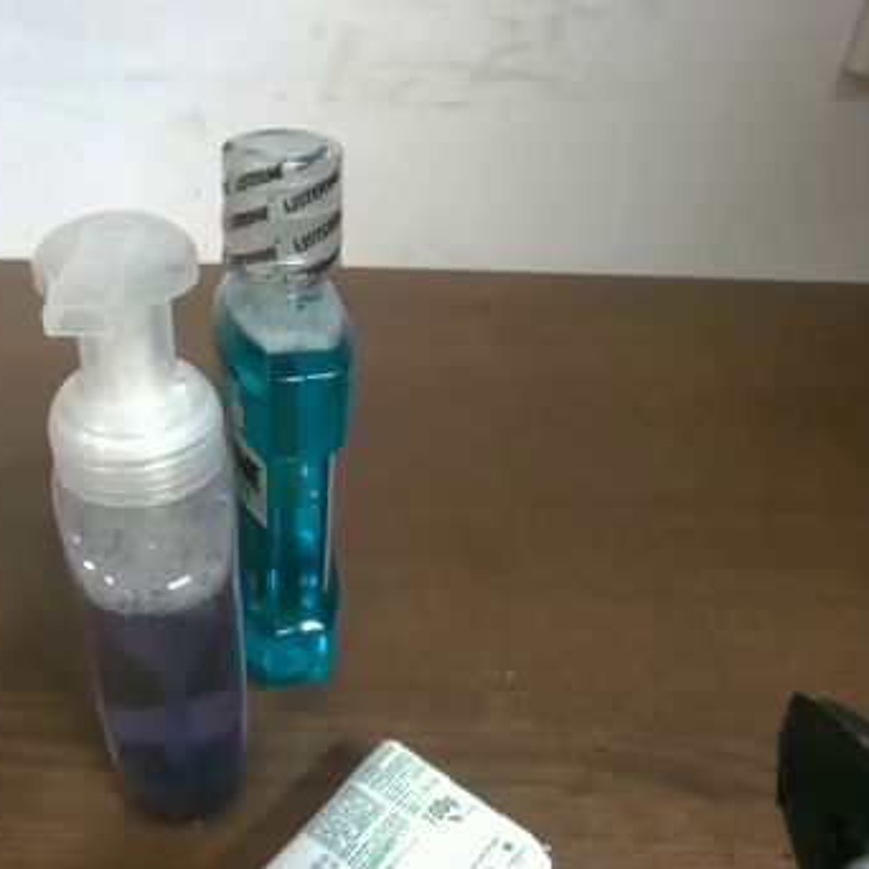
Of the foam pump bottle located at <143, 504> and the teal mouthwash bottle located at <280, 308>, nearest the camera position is the foam pump bottle.
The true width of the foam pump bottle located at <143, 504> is 4.1 cm.
